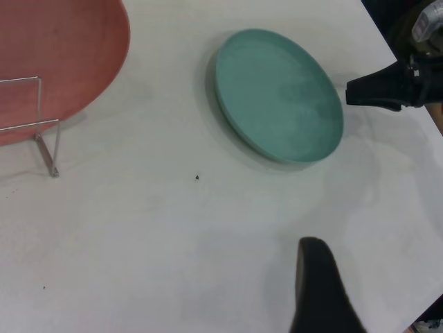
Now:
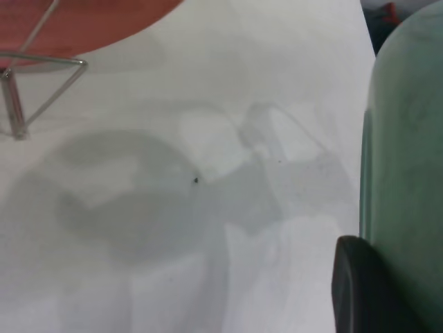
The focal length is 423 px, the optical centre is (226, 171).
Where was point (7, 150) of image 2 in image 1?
[48, 185]
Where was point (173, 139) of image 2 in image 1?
[171, 151]
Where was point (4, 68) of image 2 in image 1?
[34, 134]
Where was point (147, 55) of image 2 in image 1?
[138, 95]
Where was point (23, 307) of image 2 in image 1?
[78, 284]
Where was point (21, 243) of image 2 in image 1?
[69, 243]
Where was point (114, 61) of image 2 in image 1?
[113, 107]
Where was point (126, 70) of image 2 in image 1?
[123, 111]
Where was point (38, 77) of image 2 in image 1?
[60, 133]
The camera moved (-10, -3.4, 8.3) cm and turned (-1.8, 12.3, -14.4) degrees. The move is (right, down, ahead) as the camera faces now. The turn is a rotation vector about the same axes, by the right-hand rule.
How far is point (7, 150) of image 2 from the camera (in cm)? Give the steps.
Same point in image 1: (48, 185)
Lens distortion: small
With the camera's turn undone = (48, 185) rotated by (1.8, -12.3, 14.4) degrees = (-67, 110)
Parallax in x = -67 - 7 = -74 px
Pixels from centre = -67 - 226 = -293 px
Depth = (focal length * move right - pixels from centre * move ahead) / parallax = (423 * (-10) - (-293) * 8.3) / (-74) = (-4230 - (-2431.9)) / (-74) = -1798.1 / (-74) = 24.3 cm
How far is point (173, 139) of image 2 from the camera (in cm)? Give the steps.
Same point in image 1: (171, 151)
Lens distortion: small
With the camera's turn undone = (171, 151) rotated by (1.8, -12.3, 14.4) degrees = (84, 111)
Parallax in x = 84 - 173 = -89 px
Pixels from centre = 84 - 226 = -142 px
Depth = (focal length * move right - pixels from centre * move ahead) / parallax = (423 * (-10) - (-142) * 8.3) / (-89) = (-4230 - (-1178.6)) / (-89) = -3051.4 / (-89) = 34.3 cm
